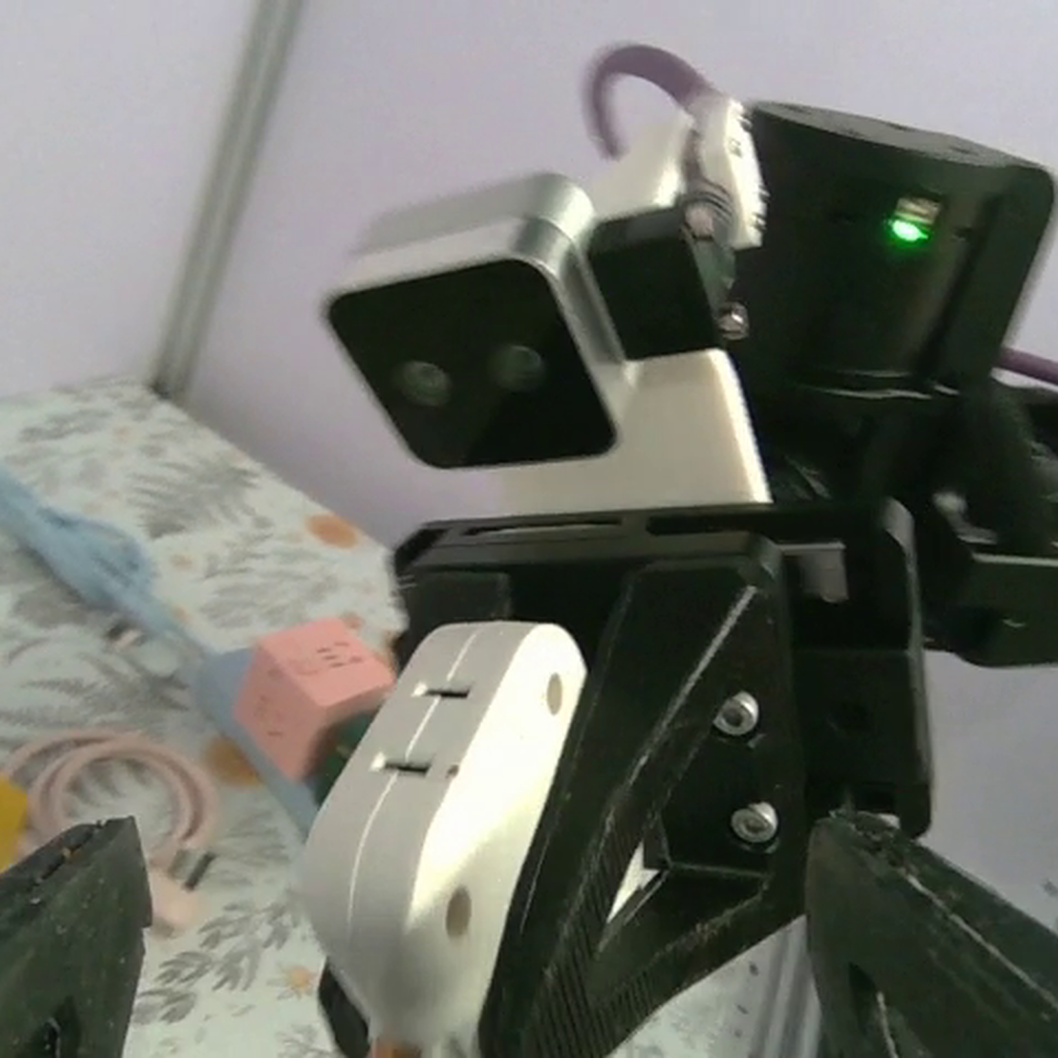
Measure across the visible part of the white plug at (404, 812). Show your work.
Physical size ≈ 2.6 cm
Edges: (331, 789), (525, 850)
Apparent size = √((525 - 331)² + (850 - 789)²) = 203 px
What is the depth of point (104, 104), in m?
0.71
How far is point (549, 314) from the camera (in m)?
0.15
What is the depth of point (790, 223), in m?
0.20
